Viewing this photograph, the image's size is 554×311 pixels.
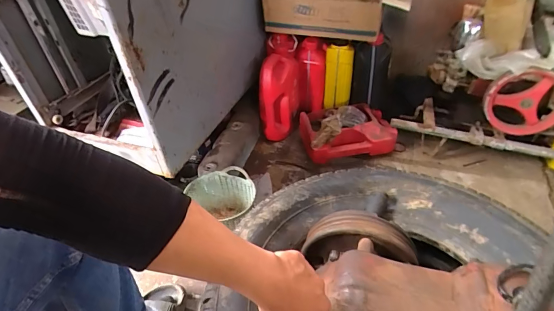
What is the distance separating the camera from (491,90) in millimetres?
817

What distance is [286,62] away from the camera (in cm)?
105.8

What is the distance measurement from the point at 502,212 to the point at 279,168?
2.021ft

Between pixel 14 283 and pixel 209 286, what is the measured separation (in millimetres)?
323

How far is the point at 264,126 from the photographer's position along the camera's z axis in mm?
1136

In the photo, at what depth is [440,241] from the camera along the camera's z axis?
69.2 centimetres

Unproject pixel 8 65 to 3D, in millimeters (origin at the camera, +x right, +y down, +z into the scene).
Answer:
(-586, -196, 756)

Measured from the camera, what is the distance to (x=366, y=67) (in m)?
1.036

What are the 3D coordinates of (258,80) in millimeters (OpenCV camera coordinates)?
(-58, -231, 1060)

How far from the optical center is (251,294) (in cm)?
36.9

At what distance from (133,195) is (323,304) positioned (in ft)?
0.851

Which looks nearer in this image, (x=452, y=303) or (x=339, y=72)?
(x=452, y=303)

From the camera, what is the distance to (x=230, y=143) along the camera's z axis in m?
1.085

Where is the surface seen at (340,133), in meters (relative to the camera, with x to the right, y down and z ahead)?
(0.184, -0.063, 1.004)

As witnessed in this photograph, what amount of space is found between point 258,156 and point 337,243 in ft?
1.822

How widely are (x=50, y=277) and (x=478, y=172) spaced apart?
3.342 feet

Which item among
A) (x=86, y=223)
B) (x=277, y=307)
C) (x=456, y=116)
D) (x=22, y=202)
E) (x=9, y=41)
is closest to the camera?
(x=22, y=202)

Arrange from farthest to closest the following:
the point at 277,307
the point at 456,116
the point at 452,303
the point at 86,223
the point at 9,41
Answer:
1. the point at 456,116
2. the point at 9,41
3. the point at 452,303
4. the point at 277,307
5. the point at 86,223

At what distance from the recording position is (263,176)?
106.4 centimetres

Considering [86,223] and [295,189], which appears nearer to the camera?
[86,223]

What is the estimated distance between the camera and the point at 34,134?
0.272 meters

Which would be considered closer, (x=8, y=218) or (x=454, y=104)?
(x=8, y=218)

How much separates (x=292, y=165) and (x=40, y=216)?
2.789 ft
